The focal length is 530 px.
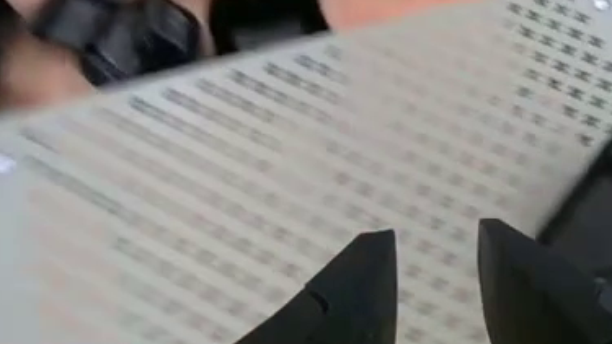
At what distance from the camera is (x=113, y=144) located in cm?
25.1

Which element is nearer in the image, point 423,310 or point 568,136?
point 423,310

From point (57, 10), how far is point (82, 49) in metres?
0.05

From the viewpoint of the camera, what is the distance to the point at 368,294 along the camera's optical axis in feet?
0.24

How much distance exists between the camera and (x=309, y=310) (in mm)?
69

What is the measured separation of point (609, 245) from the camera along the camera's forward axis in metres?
0.19

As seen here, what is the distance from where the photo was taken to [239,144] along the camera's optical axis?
24.6 cm

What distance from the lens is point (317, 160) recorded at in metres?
0.24

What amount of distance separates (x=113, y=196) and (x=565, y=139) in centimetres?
20.4

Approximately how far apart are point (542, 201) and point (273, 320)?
0.618 feet

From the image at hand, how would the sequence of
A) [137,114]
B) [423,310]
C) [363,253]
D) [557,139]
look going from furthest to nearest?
[137,114] → [557,139] → [423,310] → [363,253]

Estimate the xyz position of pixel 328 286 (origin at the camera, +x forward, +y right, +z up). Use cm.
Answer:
(7.6, 0.4, -1.6)

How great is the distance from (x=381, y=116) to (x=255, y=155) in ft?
0.20

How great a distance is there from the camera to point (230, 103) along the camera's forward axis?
254 millimetres

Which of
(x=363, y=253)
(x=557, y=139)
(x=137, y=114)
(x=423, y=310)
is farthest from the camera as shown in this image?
(x=137, y=114)

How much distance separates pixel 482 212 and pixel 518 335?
0.15m

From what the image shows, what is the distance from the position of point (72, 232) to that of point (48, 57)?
0.836ft

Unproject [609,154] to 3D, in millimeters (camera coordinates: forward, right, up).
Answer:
(209, 129, 7)

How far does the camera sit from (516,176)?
0.23 metres

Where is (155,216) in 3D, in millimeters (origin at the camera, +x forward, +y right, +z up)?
(237, -62, -18)

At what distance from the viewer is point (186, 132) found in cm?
25.1

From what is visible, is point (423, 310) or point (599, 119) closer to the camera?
point (423, 310)
